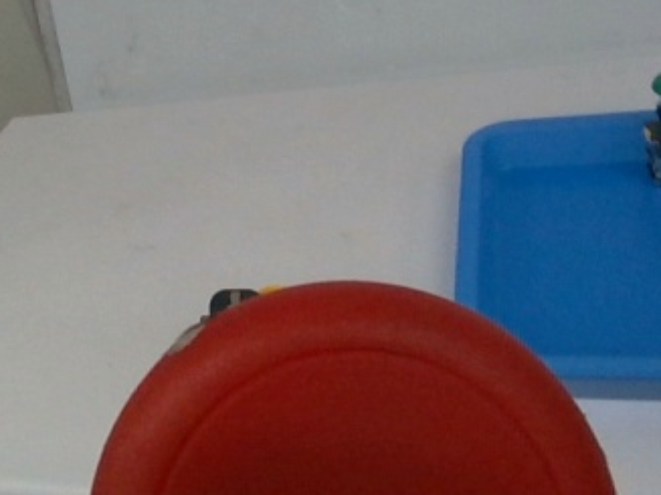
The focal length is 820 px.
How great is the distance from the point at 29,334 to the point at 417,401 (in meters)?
0.597

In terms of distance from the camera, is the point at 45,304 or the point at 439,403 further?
the point at 45,304

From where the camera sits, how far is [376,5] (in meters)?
0.811

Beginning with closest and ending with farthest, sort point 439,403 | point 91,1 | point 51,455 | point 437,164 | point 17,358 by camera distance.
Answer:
point 439,403 < point 51,455 < point 17,358 < point 437,164 < point 91,1

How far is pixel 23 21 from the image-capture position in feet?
2.954

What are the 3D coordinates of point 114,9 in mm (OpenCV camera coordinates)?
(-234, -259, 859)

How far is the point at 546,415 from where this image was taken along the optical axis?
0.213 feet

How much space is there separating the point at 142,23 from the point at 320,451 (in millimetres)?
861

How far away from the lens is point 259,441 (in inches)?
2.50

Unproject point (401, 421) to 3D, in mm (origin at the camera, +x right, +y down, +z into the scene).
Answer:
(5, 13, 59)

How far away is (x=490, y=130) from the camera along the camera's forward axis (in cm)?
64.1

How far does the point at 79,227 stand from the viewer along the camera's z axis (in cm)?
70.8

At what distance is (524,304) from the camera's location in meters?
0.533

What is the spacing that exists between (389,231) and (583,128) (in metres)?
0.162

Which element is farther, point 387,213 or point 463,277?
point 387,213

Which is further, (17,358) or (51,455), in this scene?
(17,358)

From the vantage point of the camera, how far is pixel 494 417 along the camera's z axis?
0.062 metres

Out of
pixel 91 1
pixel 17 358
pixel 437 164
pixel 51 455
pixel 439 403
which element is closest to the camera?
pixel 439 403

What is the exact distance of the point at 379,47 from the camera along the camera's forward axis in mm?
825

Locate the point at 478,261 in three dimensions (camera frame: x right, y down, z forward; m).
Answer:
(0.091, 0.009, 0.524)

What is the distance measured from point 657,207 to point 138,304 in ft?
1.238

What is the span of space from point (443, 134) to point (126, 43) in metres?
0.378

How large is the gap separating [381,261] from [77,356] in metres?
0.232
